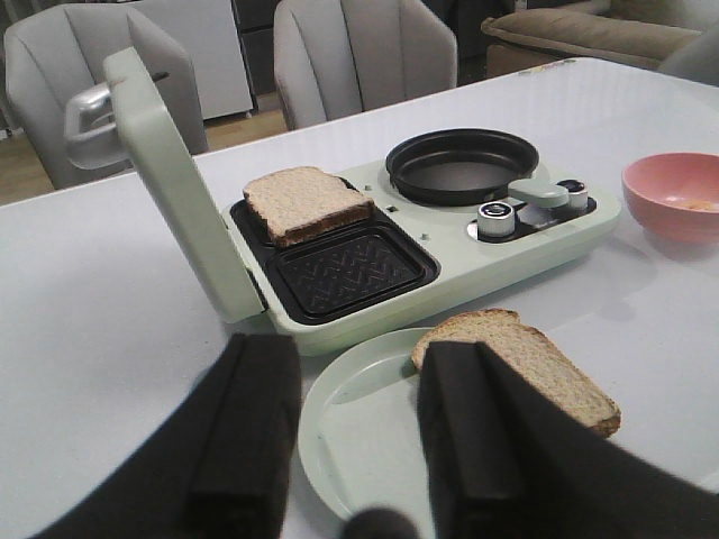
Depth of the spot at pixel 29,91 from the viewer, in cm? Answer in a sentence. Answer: The z-distance from the camera to the spot at pixel 29,91 is 143.0 centimeters.
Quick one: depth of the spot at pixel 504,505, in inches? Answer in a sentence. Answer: From where the picture was taken, the spot at pixel 504,505 is about 2.9 inches away.
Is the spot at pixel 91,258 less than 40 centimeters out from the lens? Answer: nope
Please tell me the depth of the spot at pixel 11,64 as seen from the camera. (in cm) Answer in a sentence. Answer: The camera is separated from the spot at pixel 11,64 by 141.8 centimeters.
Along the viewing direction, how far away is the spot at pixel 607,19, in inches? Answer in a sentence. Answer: The distance from the camera to the spot at pixel 607,19 is 64.1 inches.
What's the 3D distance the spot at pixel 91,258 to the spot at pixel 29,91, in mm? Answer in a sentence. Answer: The segment joining the spot at pixel 91,258 and the spot at pixel 29,91 has a length of 1020 millimeters.
